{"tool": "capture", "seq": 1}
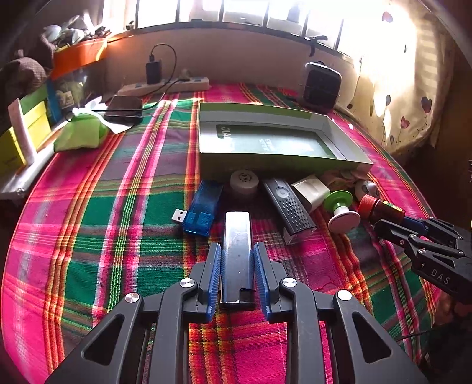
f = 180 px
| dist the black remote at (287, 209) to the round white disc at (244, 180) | 0.05 m |
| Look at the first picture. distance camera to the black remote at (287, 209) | 0.15 m |
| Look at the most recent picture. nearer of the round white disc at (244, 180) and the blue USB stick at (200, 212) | the blue USB stick |
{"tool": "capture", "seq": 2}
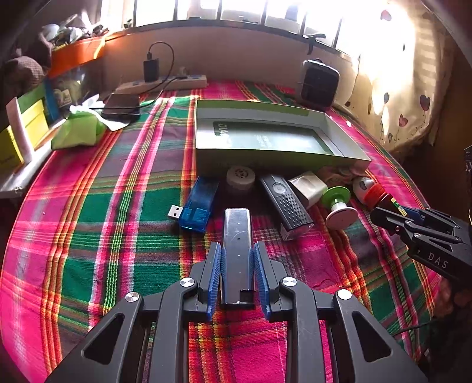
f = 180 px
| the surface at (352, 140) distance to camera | 0.24 m |
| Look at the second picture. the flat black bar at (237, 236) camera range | 0.13 m |
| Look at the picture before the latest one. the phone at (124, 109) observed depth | 0.26 m |
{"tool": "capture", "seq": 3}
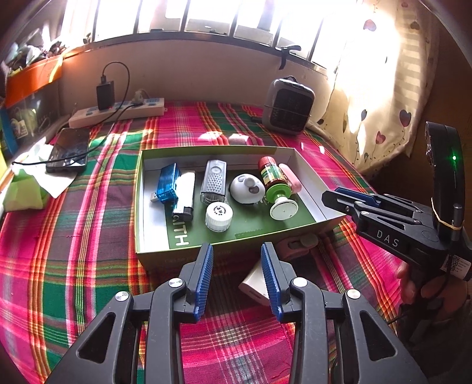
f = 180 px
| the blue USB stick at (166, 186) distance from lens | 0.19 m |
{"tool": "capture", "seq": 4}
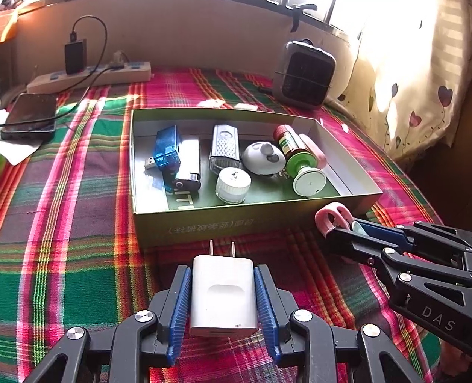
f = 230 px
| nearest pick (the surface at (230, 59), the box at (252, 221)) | the box at (252, 221) |
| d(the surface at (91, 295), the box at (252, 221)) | 0.12 m |
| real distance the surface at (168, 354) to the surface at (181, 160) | 0.17 m |
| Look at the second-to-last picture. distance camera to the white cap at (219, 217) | 0.18 m |
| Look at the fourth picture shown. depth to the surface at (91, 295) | 0.11 m |
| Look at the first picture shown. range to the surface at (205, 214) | 0.15 m |
